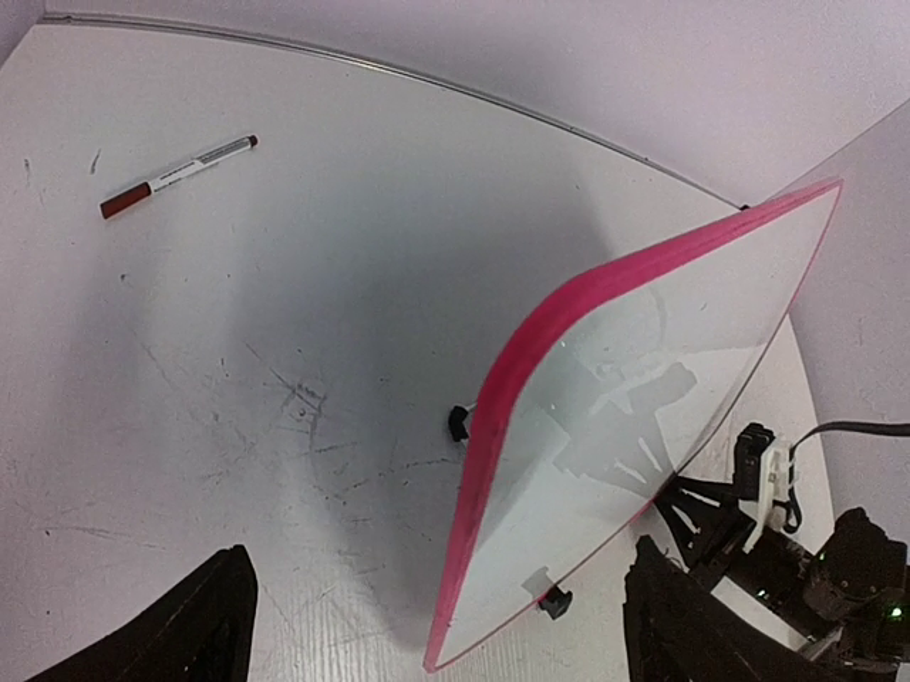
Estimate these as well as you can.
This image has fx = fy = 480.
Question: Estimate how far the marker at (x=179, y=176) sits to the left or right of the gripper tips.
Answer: Left: 20.7 cm

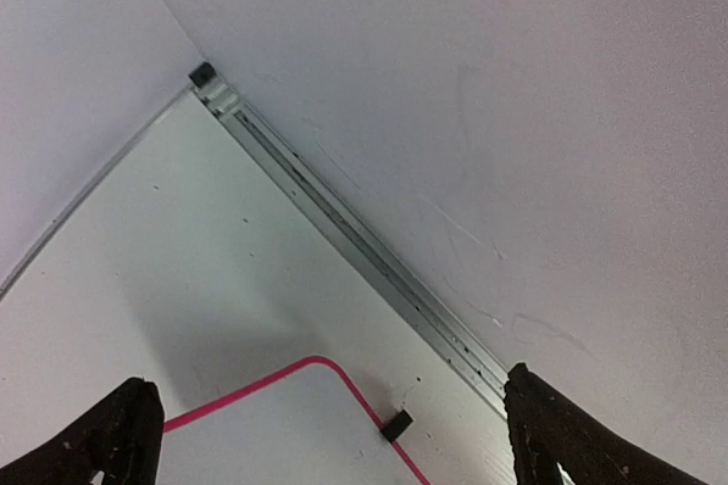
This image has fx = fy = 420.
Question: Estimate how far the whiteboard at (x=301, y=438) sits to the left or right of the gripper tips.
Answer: Left: 2.5 cm

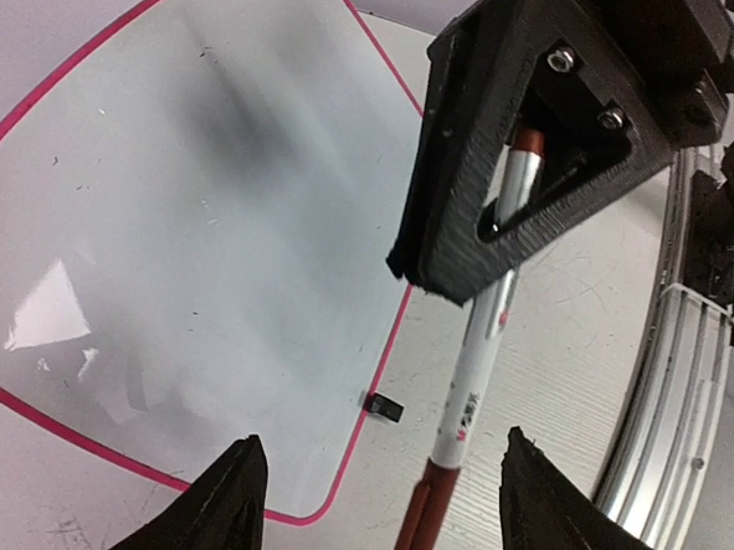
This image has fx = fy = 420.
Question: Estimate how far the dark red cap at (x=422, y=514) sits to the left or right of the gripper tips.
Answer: Right: 1.0 cm

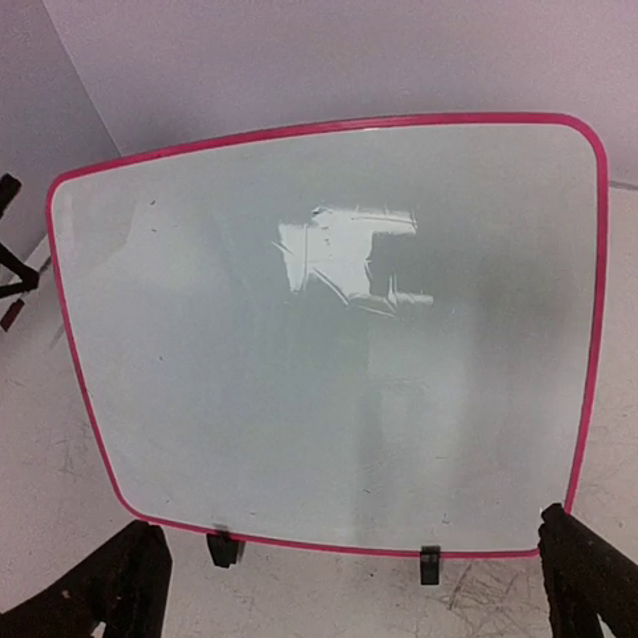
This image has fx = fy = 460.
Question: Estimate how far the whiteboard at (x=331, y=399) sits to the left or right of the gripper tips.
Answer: Left: 1.2 cm

